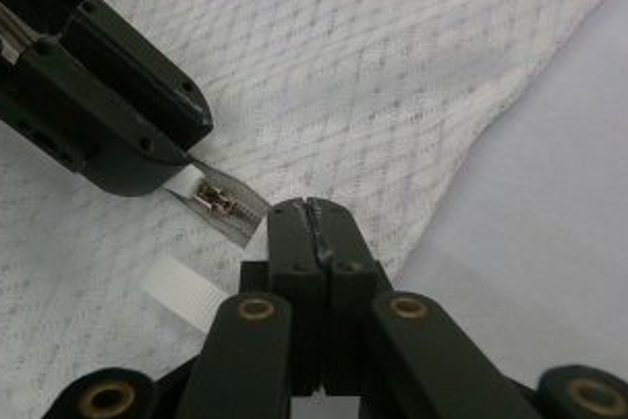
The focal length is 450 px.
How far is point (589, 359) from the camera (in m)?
0.101
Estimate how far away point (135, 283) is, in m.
0.125
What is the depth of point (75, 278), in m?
0.130
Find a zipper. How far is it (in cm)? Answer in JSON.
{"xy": [222, 200], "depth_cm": 12.4}
